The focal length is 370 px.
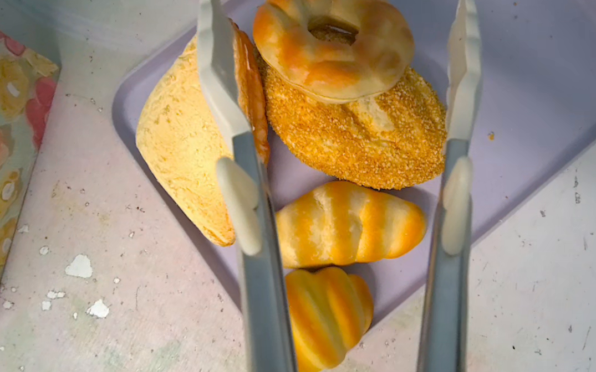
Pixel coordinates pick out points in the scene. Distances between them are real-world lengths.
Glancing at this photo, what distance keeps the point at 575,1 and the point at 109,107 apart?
15.82 inches

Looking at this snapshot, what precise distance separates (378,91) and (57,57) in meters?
0.274

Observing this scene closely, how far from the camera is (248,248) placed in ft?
0.288

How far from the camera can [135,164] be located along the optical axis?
0.321 m

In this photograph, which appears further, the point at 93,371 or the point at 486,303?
the point at 93,371

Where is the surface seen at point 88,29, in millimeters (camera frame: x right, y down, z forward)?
(-170, -122, 343)

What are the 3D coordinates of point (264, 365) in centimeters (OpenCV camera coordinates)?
(-0.6, 3.5, 7.8)

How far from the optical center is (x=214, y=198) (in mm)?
283

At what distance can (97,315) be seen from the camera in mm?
323

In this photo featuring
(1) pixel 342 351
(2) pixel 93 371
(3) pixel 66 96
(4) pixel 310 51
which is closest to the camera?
(4) pixel 310 51

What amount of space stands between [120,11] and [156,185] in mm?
143

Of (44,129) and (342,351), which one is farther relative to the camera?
(44,129)

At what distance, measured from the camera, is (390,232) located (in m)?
0.268

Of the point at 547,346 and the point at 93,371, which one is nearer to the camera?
the point at 547,346

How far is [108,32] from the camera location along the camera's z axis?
341mm

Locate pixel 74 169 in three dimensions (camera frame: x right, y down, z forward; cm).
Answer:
(-17.7, -1.2, 33.5)

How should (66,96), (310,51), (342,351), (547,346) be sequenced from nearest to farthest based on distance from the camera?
1. (310,51)
2. (342,351)
3. (547,346)
4. (66,96)

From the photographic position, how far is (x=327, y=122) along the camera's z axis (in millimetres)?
251

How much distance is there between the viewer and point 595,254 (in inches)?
10.95

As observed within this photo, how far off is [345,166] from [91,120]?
216 millimetres

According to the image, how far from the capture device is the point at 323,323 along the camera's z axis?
9.72 inches

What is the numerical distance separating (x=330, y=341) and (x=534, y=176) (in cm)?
20.7

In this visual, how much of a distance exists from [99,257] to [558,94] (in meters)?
0.399
